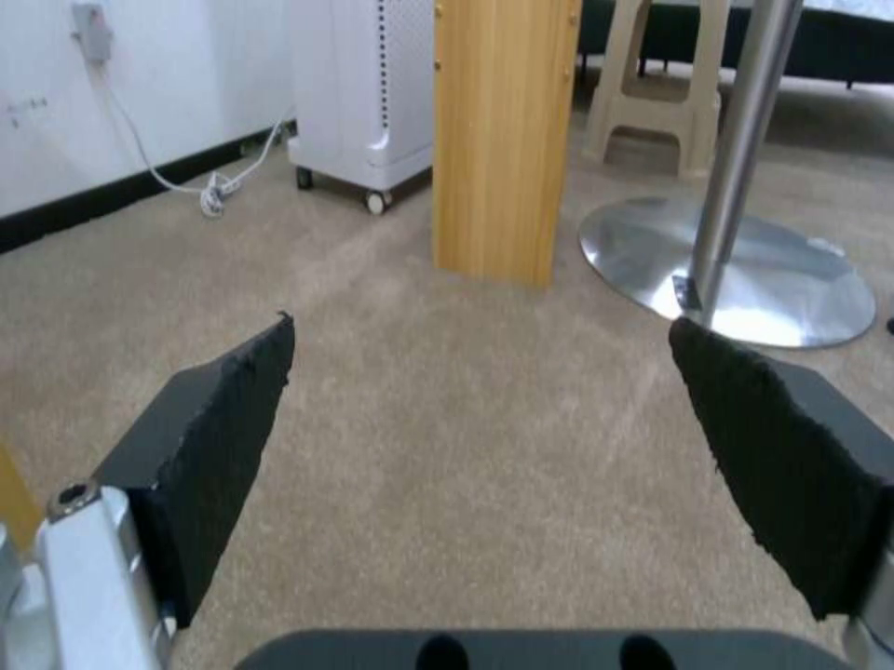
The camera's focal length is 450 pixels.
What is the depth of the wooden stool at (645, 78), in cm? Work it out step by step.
Physical size: about 31.8 cm
Opposite edges: (602, 71), (716, 90)
Apparent size = sqrt((716 - 602)^2 + (90 - 71)^2) = 116 px
Distance = focal length * physical size / apparent size = 450 * 31.8 / 116 = 123.4 cm
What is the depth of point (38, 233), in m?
0.967
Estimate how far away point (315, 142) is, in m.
1.118
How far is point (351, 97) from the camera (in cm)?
101.4
